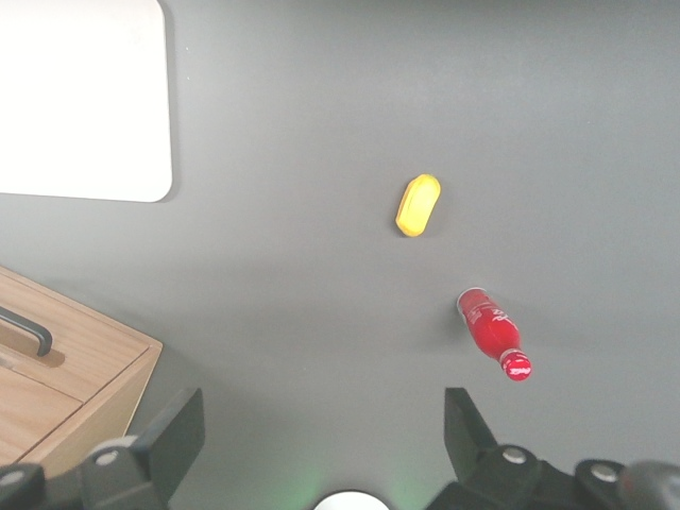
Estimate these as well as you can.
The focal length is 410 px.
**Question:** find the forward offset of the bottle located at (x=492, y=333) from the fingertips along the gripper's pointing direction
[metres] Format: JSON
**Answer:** {"result_m": 0.314}

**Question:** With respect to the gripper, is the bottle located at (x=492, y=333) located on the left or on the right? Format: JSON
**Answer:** {"result": "right"}

